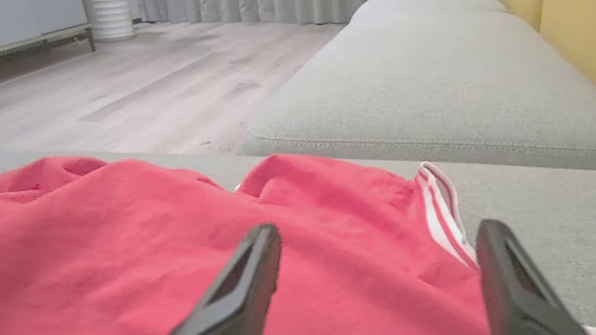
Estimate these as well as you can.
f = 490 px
Along the viewing direction, how far away is the spot at (79,94)? Roughly is fine. Reply in plain English.
Answer: About 2.3 meters from the camera.
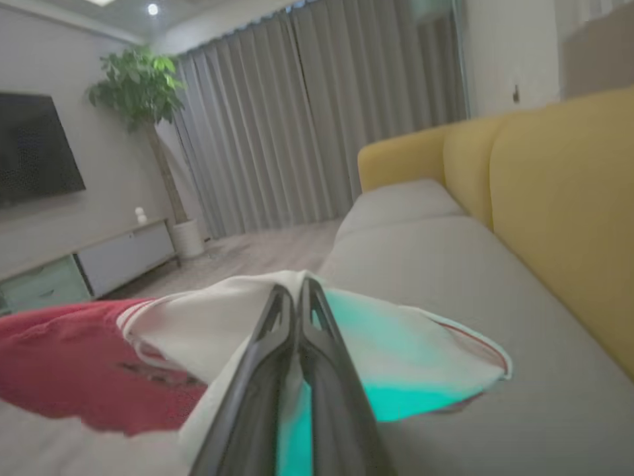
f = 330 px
Along the viewing direction, how far away is the spot at (395,152)? Roughly is fine. Reply in plain English.
Answer: About 2.5 meters from the camera.
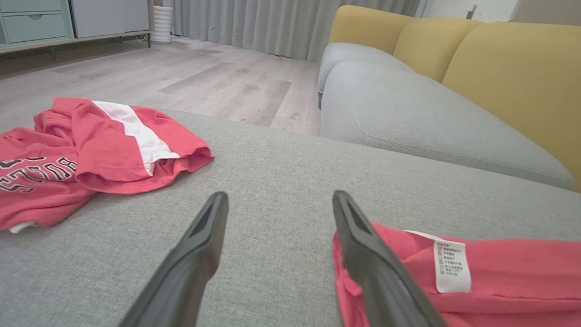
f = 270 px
Along the viewing direction, how far away is the wooden floor located at (191,73)? Roughly is fine. Reply in plain English.
Answer: About 2.0 meters from the camera.
